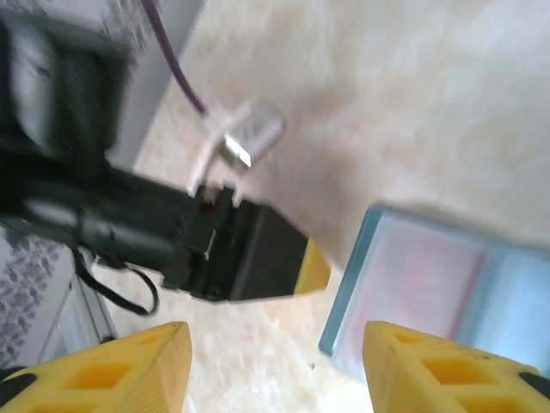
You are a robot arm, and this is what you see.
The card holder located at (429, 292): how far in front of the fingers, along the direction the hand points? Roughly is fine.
8 cm

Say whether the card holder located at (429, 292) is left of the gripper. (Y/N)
N

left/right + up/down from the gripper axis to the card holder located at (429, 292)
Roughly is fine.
8 cm to the right, 5 cm down

